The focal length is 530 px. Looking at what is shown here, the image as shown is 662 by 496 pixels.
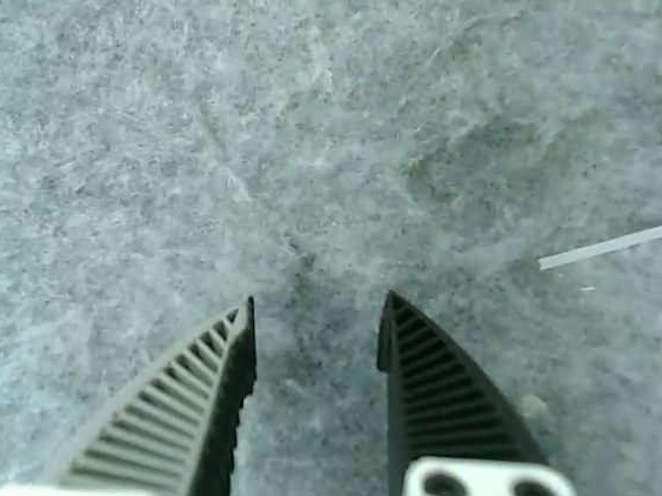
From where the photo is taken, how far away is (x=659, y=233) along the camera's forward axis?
0.485ft

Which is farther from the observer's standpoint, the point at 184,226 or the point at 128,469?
the point at 184,226

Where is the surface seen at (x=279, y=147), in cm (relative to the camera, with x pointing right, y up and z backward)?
(-1.5, 2.9, -15.2)

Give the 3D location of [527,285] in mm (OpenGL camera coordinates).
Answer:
(53, -10, -144)

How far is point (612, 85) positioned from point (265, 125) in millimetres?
101

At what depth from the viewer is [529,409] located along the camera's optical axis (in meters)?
0.138

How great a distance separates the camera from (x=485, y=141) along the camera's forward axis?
0.501 ft

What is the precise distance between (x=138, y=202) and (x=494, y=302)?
10.2 centimetres

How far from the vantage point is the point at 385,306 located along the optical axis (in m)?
0.133

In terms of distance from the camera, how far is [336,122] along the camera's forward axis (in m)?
0.153

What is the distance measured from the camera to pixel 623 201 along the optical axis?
15.0 cm

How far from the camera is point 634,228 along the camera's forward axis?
148 mm

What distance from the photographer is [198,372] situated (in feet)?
0.337

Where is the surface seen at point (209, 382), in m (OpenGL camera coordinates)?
(-0.023, -0.026, -0.100)

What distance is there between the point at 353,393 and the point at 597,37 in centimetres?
12.6

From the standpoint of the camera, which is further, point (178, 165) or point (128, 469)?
point (178, 165)

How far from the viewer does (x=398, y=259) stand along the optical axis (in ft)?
0.476

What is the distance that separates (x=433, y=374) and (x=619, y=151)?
93 mm

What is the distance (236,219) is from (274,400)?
50mm

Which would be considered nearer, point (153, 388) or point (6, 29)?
point (153, 388)
